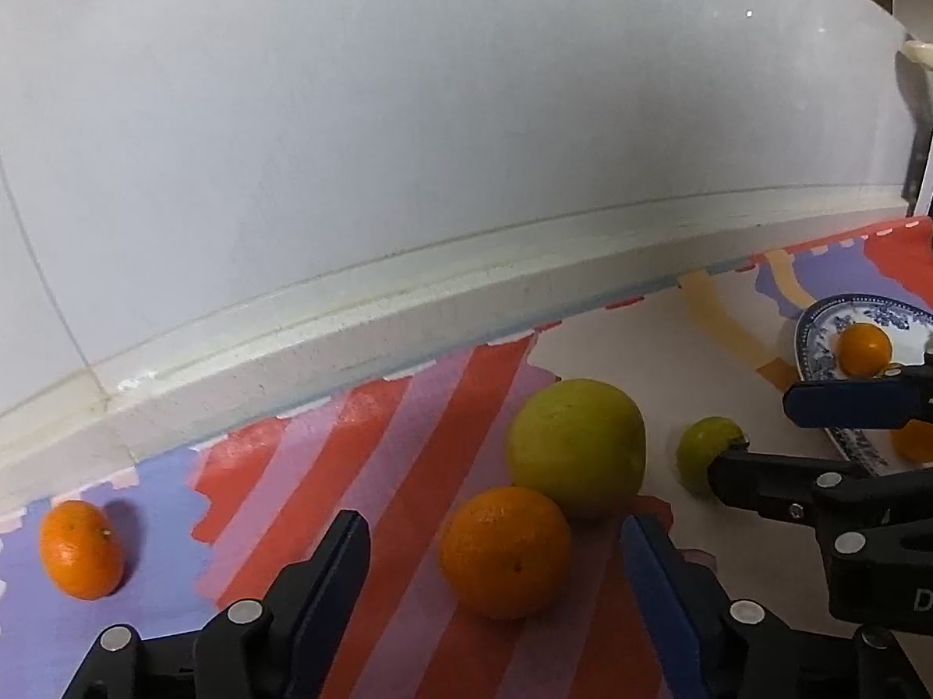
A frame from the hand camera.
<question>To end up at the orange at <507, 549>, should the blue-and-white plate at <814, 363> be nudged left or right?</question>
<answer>left</answer>
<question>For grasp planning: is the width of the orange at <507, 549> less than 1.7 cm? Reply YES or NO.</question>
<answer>NO</answer>
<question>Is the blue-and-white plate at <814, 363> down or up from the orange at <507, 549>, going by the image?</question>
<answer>up</answer>
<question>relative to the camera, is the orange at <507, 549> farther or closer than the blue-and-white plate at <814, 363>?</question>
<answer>closer</answer>
